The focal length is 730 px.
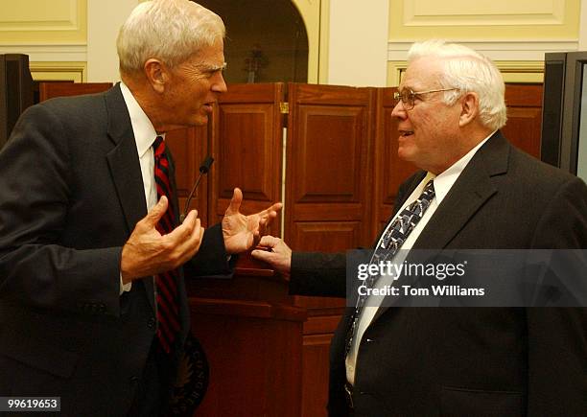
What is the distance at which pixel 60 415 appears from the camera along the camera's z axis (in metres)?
1.64

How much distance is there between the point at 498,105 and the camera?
6.26 feet

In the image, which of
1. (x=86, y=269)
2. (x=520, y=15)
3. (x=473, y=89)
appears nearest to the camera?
(x=86, y=269)

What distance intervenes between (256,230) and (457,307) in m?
0.63

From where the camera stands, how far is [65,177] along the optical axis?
62.7 inches

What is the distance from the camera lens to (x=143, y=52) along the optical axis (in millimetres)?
1790

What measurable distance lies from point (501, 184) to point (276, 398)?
0.89 meters

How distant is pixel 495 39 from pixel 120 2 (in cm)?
237

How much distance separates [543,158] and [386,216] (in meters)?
1.31

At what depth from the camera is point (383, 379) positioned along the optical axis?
1791mm

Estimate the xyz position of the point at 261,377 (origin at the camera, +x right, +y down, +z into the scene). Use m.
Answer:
(-0.09, 0.49, 2.13)

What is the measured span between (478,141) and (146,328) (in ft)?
3.17

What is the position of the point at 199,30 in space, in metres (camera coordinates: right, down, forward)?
(-0.23, -0.44, 1.82)

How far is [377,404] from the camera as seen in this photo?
1.80 m

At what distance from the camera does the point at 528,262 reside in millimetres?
1691

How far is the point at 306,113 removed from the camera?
4.06 m

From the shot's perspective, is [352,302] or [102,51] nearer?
[352,302]

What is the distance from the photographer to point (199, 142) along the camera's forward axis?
4.23 metres

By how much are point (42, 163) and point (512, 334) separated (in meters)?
1.12

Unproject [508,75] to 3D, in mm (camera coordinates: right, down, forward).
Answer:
(1289, -798, 4379)

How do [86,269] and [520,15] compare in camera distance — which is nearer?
[86,269]

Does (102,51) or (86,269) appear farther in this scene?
(102,51)

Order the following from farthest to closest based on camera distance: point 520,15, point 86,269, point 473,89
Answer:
point 520,15, point 473,89, point 86,269
